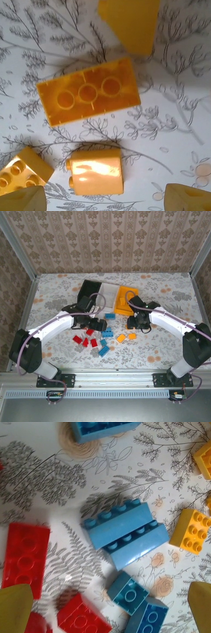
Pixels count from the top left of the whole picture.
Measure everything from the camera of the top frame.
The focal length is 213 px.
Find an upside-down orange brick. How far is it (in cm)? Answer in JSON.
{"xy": [87, 92], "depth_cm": 14.1}
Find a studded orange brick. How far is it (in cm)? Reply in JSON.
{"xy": [17, 179], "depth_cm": 16.3}
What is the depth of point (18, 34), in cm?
15.7
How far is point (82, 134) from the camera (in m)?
0.170
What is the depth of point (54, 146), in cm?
17.5
